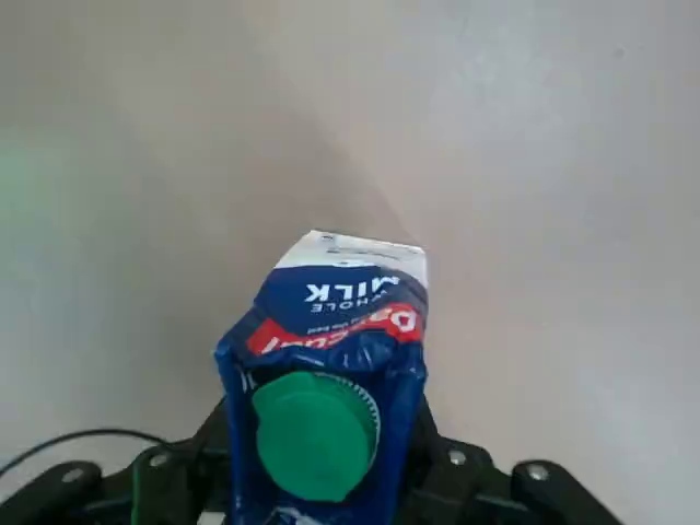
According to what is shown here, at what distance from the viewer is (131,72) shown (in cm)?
26.5

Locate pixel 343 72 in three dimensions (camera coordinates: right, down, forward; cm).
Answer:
(-0.6, -11.7, 25.4)

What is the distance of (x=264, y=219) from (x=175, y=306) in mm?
96

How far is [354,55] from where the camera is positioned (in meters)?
0.251

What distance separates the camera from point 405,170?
0.874 feet

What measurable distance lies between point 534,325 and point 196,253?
0.781ft

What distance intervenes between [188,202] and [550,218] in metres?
0.237

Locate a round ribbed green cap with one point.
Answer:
(314,435)

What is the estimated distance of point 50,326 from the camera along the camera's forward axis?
323mm

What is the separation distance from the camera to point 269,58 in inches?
10.06

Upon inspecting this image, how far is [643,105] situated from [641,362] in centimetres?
16.8

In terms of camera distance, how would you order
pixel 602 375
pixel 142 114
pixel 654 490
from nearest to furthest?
pixel 142 114
pixel 602 375
pixel 654 490

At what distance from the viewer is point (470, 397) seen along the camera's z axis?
0.307 metres

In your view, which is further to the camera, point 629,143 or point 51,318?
point 51,318

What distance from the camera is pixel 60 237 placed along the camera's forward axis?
302mm

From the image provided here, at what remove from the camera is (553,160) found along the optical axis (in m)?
0.257

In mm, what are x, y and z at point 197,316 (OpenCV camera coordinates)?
(-114, 36, 309)

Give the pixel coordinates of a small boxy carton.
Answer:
(327, 371)

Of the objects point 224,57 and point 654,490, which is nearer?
point 224,57
